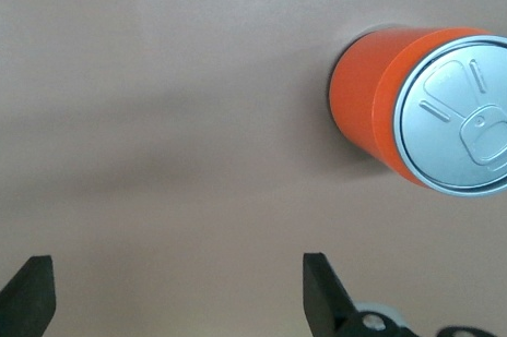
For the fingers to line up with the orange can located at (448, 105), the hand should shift 256mm to the right.
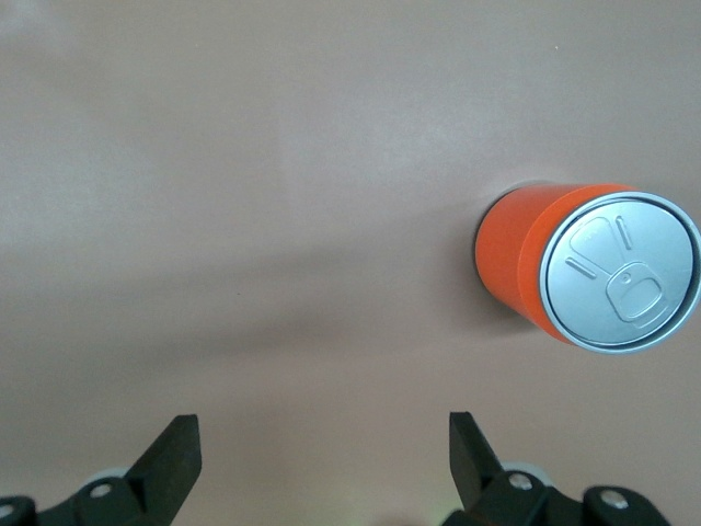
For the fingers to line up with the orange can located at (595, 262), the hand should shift 256mm to the right.
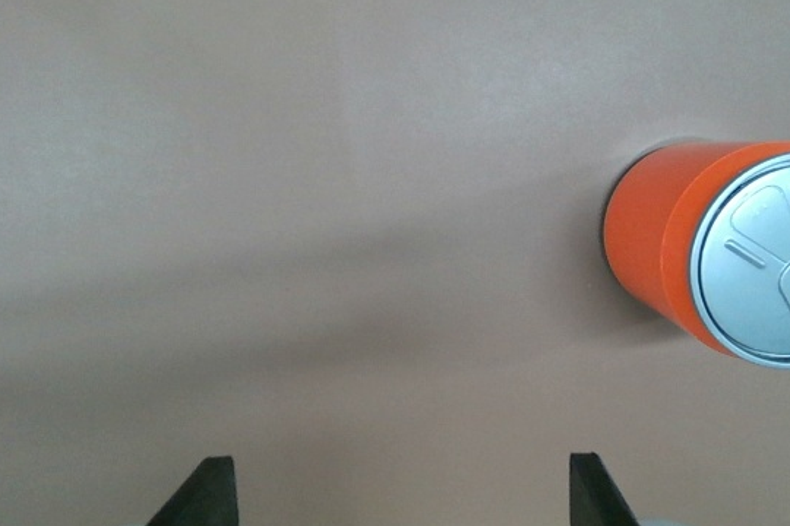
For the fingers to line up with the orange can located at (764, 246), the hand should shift 255mm to the right.
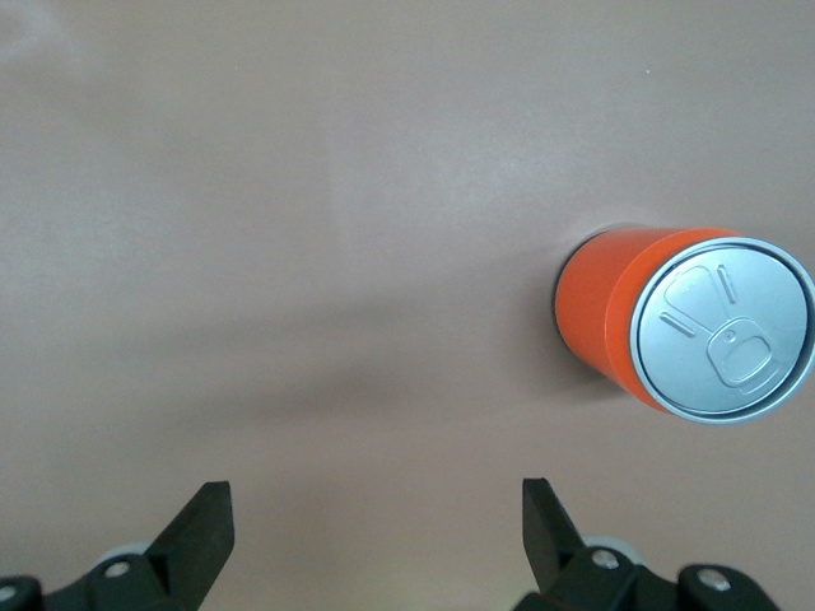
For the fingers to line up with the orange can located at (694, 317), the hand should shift 259mm to the right.
